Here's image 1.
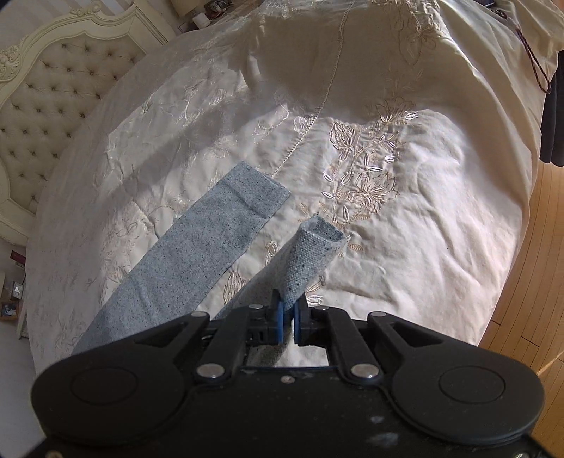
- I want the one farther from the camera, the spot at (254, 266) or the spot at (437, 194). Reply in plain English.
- The spot at (254, 266) is more distant.
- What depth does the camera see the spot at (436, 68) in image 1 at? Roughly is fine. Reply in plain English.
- 26 cm, roughly.
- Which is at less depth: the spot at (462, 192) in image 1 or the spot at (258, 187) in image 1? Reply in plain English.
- The spot at (462, 192) in image 1 is closest.
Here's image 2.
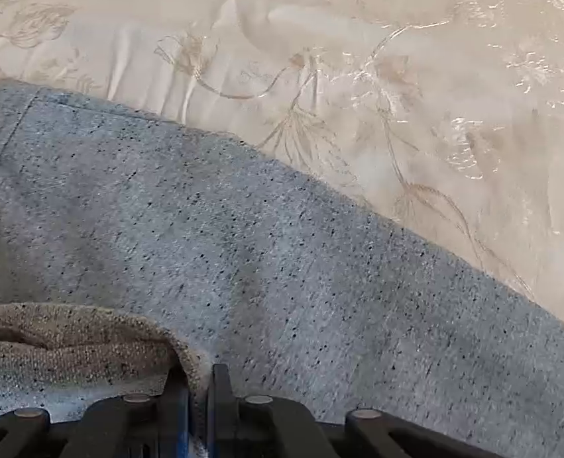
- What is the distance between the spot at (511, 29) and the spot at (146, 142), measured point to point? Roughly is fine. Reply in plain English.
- Roughly 34 cm in a straight line.
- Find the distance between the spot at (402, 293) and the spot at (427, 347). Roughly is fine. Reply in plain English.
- Best guess: 3 cm.
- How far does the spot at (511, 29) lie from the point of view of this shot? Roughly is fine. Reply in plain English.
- 39 cm.
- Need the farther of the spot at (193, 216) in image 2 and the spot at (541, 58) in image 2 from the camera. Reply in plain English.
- It would be the spot at (541, 58) in image 2.
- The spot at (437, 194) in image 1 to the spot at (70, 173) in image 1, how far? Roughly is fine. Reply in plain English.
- Around 149 cm, point to point.
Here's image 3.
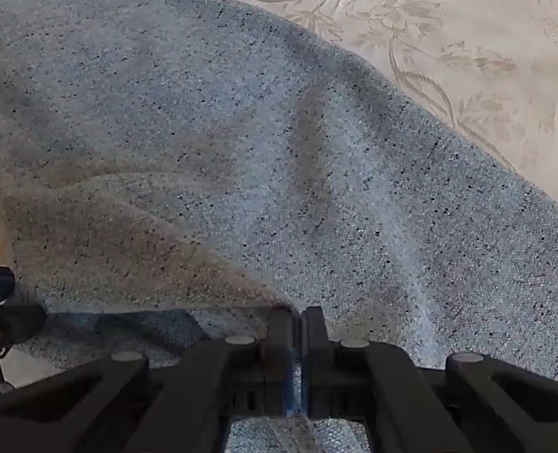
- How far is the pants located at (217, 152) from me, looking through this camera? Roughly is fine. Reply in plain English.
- Close to 27 cm.
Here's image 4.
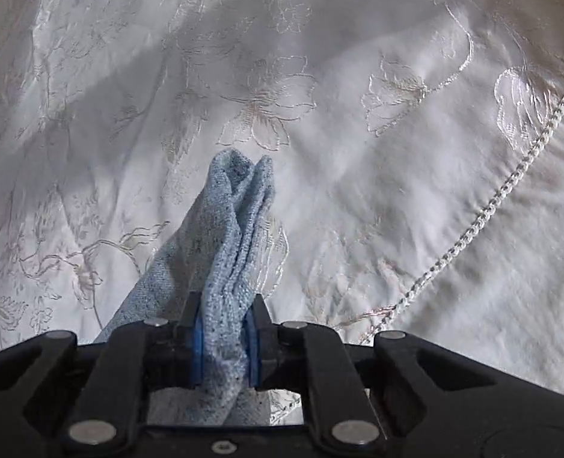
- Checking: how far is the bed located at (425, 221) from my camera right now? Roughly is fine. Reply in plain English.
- 21 cm or so.
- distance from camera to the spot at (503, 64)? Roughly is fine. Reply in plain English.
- The camera is 21 cm from the spot at (503, 64).
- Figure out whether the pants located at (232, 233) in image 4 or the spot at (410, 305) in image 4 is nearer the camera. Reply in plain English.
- The pants located at (232, 233) in image 4 is nearer.
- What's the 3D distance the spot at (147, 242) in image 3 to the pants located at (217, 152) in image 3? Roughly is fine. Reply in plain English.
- I get 10 cm.
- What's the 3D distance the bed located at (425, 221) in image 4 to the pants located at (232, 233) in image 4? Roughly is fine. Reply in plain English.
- It's about 11 cm.
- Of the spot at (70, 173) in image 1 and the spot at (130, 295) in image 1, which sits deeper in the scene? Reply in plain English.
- The spot at (70, 173) in image 1 is the farther one.
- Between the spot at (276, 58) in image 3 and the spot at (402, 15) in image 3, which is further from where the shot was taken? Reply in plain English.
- It would be the spot at (402, 15) in image 3.
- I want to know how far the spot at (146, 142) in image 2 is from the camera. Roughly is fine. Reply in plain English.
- I'd say 29 cm.
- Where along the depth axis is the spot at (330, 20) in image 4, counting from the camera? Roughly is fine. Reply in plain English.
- It's 28 cm away.
